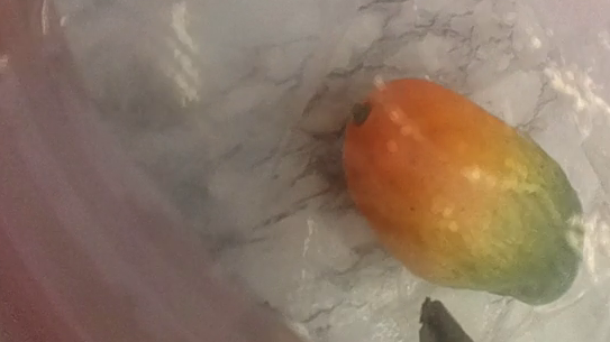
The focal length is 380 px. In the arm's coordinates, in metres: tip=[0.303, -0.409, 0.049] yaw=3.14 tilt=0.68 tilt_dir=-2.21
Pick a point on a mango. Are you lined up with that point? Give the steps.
Mango: pixel (461, 194)
Spot straight below the gripper: (301, 283)
Error right in the picture ≈ 0.029 m
Error up in the picture ≈ 0.034 m
Picture right, in the arm's axes = (cos(yaw), sin(yaw)) = (cos(3.14), sin(3.14)) = (-1.000, 0.002)
Picture up, in the arm's axes = (-sin(yaw), cos(yaw)) = (-0.002, -1.000)
Move = error right × picture right + error up × picture up = 0.029 × (-1.000, 0.002) + 0.034 × (-0.002, -1.000) = (-0.029, -0.034) m
New position = tip + move = (0.303, -0.409) + (-0.029, -0.034) = (0.274, -0.443) m
Length of the move = √((-0.029)² + (-0.034)²) = 0.045 m
Lined up (within 0.02 m)? 0.045 ≥ 0.02, so no
